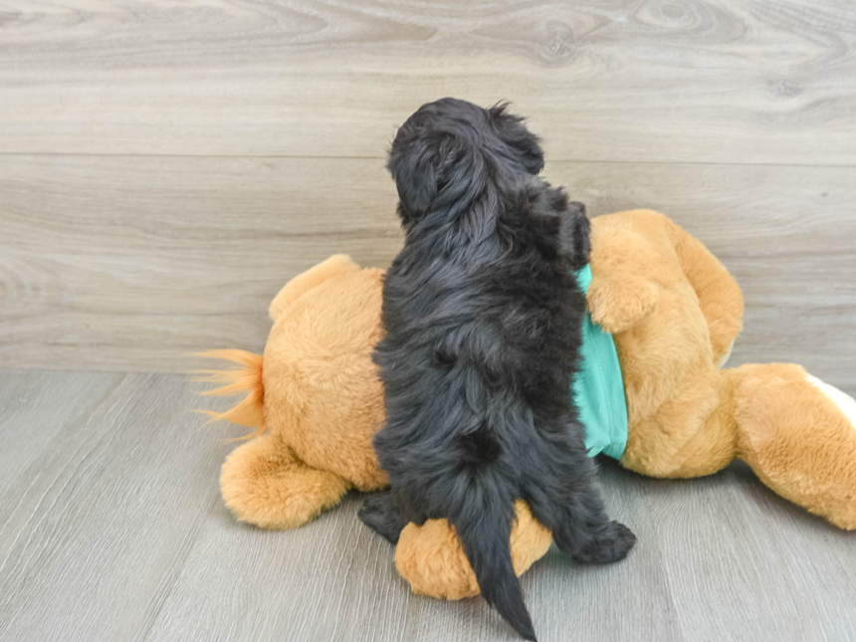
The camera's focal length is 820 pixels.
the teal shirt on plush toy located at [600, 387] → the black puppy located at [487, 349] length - 97 mm
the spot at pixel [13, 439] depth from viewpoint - 669 mm
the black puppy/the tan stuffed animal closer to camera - the black puppy
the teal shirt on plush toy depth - 519 mm
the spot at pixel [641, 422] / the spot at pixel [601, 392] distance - 55 mm
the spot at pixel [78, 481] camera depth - 616 mm
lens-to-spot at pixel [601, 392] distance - 521 mm
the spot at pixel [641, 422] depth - 560 mm
